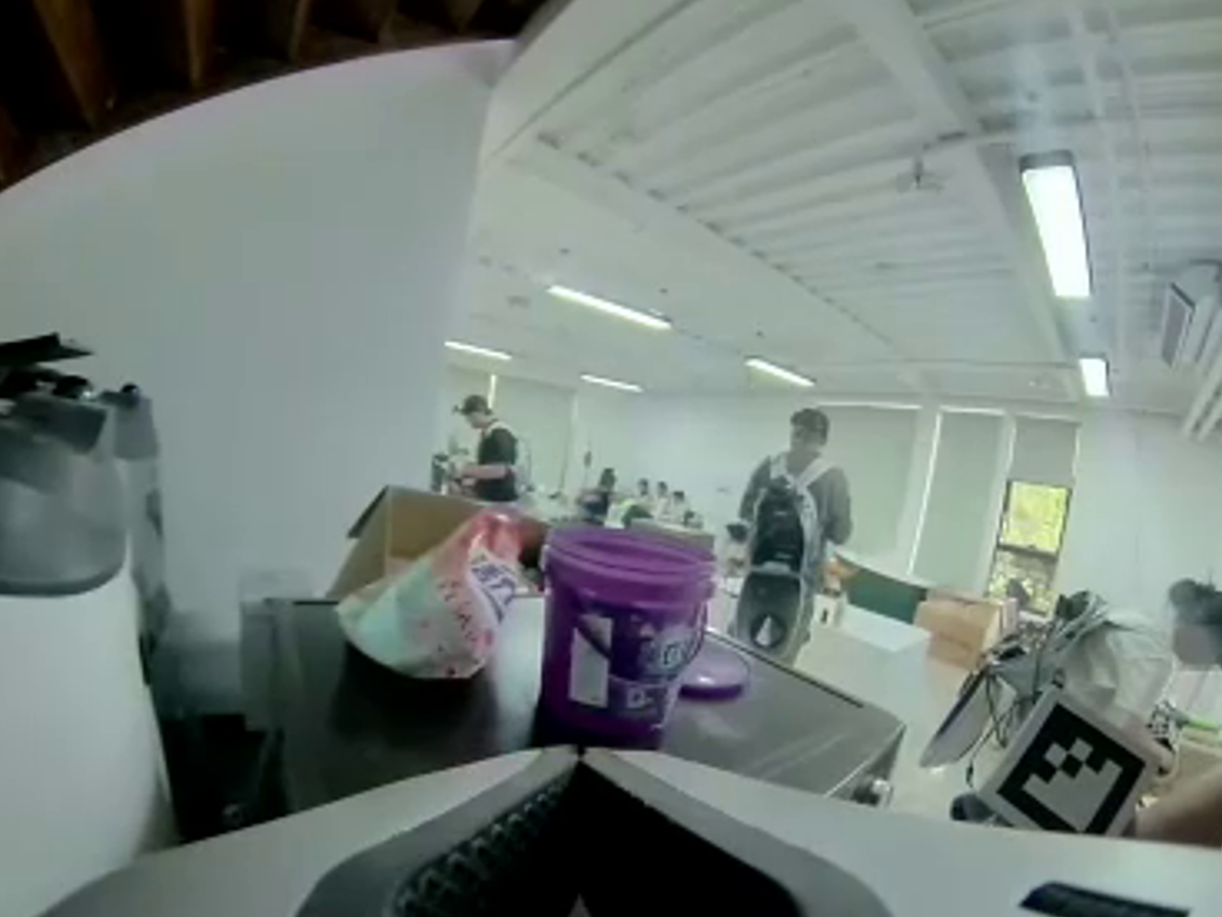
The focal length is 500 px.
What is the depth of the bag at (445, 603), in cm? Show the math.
True size: about 12.7 cm
Edge pixels: (418, 560), (483, 664)
Apparent size = sqrt((483 - 418)^2 + (664 - 560)^2) = 123 px
Depth = focal length * true size / apparent size = 500 * 12.7 / 123 = 51.6 cm
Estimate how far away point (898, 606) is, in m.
4.180
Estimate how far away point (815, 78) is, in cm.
142.7
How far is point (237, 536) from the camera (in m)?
1.312
